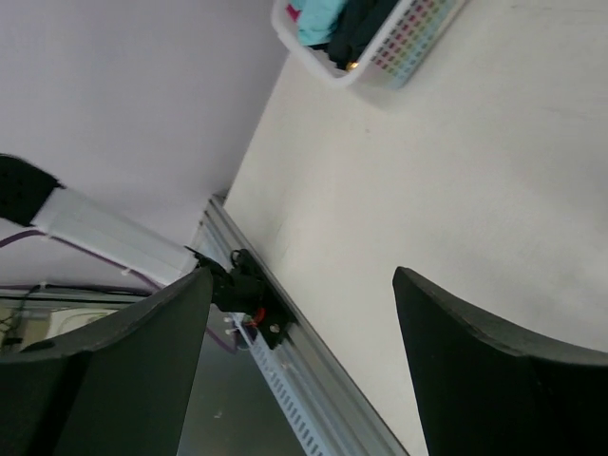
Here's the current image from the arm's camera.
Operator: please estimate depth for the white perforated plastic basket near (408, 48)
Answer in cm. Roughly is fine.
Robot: 42
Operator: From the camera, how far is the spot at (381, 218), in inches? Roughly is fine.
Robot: 18
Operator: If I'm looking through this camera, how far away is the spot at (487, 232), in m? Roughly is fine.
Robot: 0.36
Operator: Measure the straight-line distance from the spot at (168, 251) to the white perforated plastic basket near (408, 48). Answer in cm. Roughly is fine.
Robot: 39
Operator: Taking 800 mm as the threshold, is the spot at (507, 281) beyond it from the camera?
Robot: no
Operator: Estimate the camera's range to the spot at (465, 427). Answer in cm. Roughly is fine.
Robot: 8
